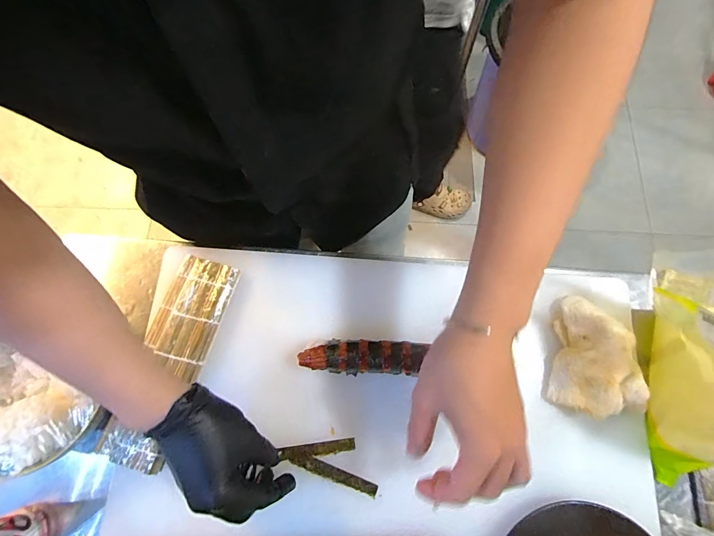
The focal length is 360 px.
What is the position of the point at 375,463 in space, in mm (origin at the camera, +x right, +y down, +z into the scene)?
(20, 218, 404)

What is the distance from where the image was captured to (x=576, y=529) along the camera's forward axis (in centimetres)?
38.0

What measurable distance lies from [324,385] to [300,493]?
0.114 meters

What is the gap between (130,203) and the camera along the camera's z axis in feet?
4.728

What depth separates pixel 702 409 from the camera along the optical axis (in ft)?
1.231

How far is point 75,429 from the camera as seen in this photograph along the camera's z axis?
360mm

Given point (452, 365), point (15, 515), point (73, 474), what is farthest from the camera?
point (73, 474)

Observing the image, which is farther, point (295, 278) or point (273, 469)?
point (295, 278)

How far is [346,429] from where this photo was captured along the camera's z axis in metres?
0.414

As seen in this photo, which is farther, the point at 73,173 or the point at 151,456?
the point at 73,173

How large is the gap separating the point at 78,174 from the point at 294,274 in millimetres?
1346

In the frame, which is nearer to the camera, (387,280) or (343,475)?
(343,475)

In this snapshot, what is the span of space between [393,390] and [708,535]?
1.192 feet

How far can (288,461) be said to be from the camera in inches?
15.76

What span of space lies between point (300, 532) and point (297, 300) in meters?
0.251

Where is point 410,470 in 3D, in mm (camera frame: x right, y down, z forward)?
(59, 223, 400)

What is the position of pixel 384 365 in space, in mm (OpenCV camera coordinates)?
(30, 106, 395)

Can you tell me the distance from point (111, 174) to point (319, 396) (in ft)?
4.828

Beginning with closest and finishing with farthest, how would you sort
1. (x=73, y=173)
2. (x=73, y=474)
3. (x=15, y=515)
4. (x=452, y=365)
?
1. (x=452, y=365)
2. (x=15, y=515)
3. (x=73, y=474)
4. (x=73, y=173)

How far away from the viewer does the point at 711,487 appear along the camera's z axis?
0.407 metres

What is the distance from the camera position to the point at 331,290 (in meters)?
0.466

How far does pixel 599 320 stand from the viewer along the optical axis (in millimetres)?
415

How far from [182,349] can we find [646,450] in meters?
0.540
